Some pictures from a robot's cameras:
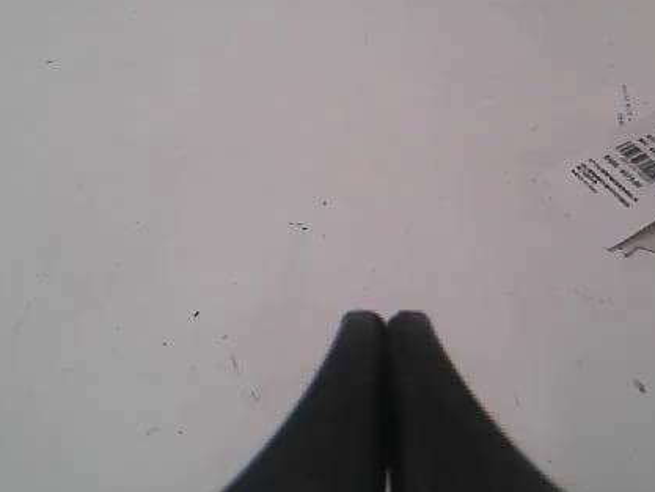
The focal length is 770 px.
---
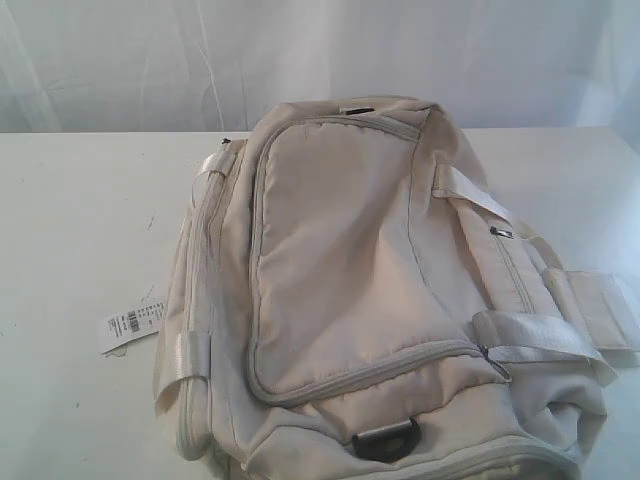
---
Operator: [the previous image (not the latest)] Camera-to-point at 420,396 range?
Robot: The point at 420,396 sits about 9.1 cm away.
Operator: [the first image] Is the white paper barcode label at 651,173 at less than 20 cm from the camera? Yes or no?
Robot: No.
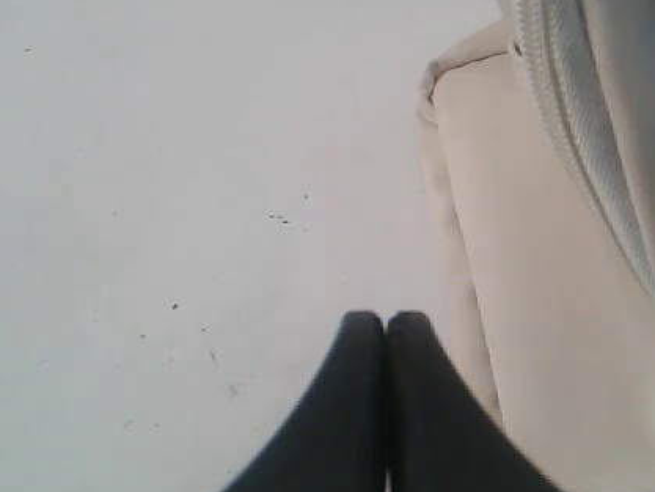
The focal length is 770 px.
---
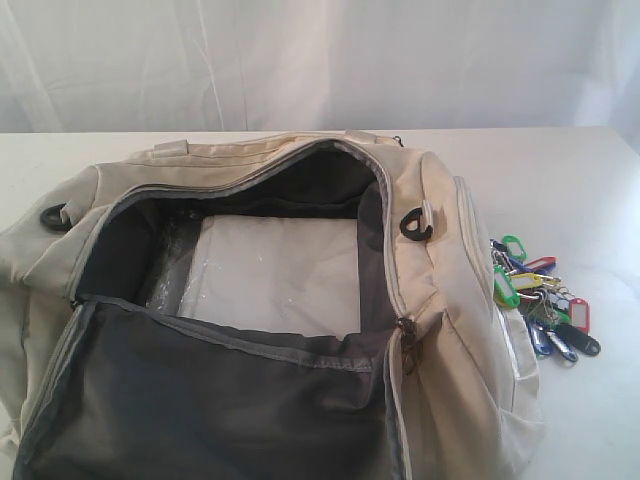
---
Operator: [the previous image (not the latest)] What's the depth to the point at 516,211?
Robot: The point at 516,211 sits about 31.2 cm away.
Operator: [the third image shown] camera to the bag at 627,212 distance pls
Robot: The depth is 15.6 cm.
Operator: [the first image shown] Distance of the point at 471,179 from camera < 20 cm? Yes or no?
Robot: No.
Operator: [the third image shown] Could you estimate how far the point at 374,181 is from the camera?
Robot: Depth: 34.1 cm.
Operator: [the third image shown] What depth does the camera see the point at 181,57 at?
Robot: Roughly 42.6 cm from the viewpoint.
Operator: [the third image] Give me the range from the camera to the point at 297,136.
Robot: 36.8 cm or so.
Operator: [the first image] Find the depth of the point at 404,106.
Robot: Its depth is about 37.9 cm.
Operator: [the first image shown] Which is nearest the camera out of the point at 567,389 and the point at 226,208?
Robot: That would be the point at 567,389.
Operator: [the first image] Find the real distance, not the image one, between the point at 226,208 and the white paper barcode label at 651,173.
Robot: Straight line: 18.4 cm.
